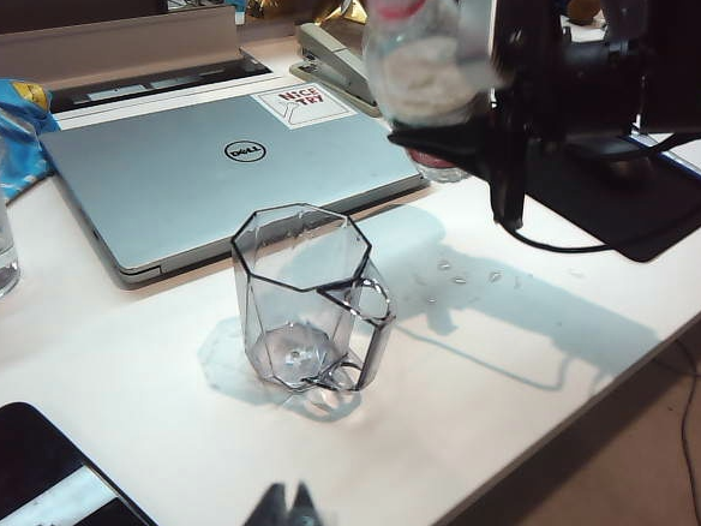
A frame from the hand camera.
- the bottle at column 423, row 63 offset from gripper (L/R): right: 2.1 in
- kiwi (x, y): not visible
